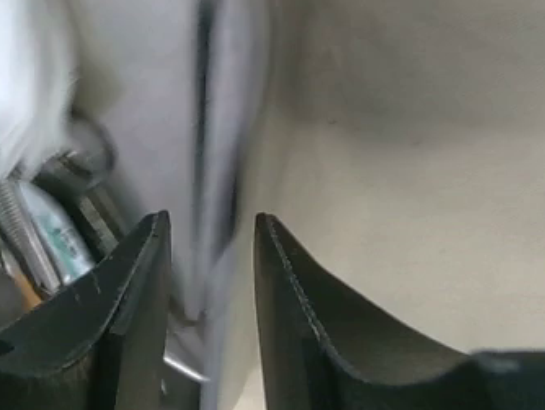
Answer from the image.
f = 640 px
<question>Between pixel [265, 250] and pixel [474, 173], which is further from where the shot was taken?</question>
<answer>Pixel [474, 173]</answer>
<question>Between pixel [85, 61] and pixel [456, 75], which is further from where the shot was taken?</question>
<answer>Pixel [85, 61]</answer>
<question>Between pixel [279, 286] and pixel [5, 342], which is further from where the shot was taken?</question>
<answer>Pixel [279, 286]</answer>
